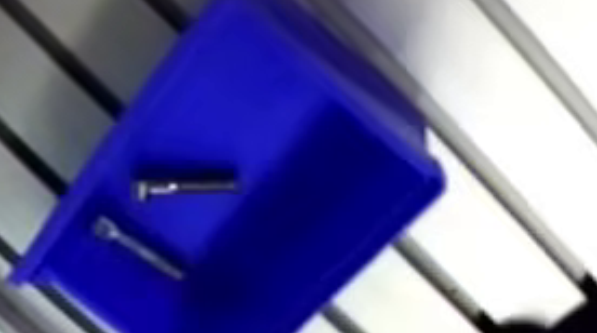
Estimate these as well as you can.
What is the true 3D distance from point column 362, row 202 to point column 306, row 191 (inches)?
1.8
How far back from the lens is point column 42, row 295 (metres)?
0.407
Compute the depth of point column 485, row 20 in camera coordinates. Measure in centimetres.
33.2
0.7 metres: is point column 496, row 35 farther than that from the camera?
No
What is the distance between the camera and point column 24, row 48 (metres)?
0.363
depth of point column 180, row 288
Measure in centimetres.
38.6
